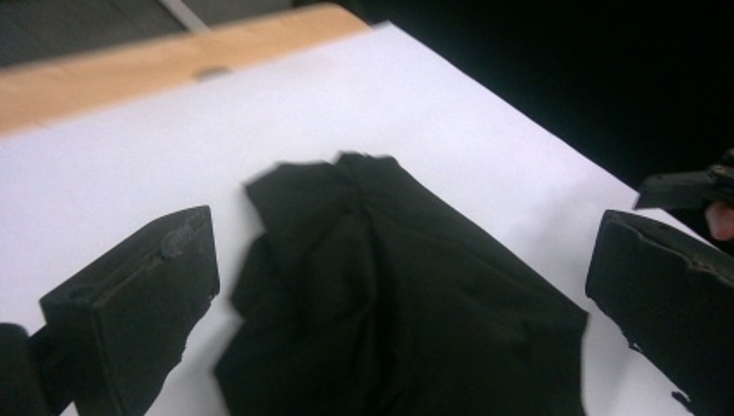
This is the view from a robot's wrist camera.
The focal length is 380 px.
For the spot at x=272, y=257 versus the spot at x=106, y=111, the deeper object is the spot at x=106, y=111.
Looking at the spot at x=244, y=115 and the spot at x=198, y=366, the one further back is the spot at x=244, y=115.
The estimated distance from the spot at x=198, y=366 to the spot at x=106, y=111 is 0.213m.
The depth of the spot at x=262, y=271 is 0.239m.
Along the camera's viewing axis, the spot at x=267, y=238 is 0.254m out.
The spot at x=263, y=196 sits 0.275m from the camera.
